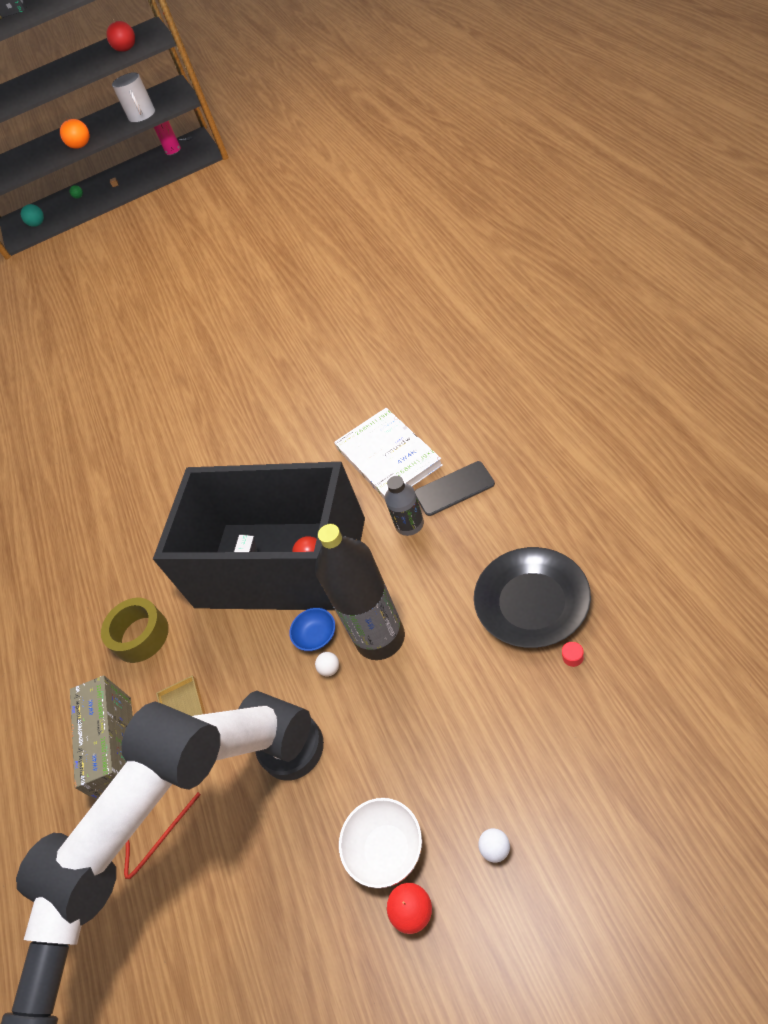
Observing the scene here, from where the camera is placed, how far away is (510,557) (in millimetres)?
1327

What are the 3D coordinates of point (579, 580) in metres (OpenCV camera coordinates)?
(0.322, 0.113, 1.272)

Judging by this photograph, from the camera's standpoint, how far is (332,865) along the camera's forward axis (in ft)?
3.642

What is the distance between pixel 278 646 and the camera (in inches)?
53.07

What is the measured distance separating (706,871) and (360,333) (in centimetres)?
128.2

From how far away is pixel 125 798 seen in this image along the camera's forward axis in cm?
91.8

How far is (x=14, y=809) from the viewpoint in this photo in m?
1.277

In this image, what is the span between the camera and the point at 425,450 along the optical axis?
151.2 cm

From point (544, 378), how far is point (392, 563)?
20.37 inches

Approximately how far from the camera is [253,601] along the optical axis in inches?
54.37

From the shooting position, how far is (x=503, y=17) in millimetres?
2622

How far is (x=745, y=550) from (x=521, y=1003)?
0.749m

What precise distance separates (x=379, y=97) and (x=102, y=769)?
219.9 cm

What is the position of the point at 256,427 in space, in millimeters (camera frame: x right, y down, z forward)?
(-279, -185, 1692)

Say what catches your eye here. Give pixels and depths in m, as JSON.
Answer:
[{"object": "book", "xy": [387, 452], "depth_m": 1.532}, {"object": "plate", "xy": [532, 597], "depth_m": 1.288}]

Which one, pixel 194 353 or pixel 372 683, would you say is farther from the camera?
pixel 194 353

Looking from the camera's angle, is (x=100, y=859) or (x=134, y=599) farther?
(x=134, y=599)

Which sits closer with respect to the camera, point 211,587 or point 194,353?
point 211,587
